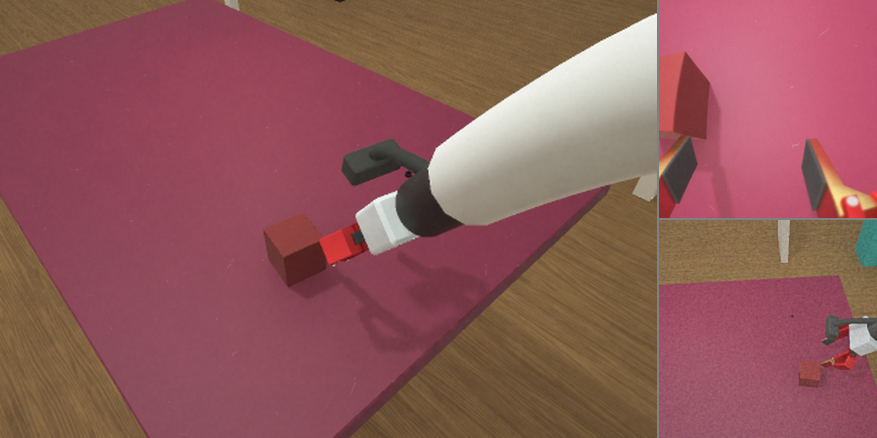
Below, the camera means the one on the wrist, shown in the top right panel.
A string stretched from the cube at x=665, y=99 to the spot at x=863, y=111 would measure 159 millimetres.
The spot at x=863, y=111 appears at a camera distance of 134 millimetres.
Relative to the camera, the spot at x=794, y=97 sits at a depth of 138 millimetres.
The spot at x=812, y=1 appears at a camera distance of 172 millimetres.
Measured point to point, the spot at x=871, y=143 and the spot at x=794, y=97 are 84 millimetres apart.
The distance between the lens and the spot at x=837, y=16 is 165 millimetres.
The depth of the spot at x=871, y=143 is 126 millimetres.
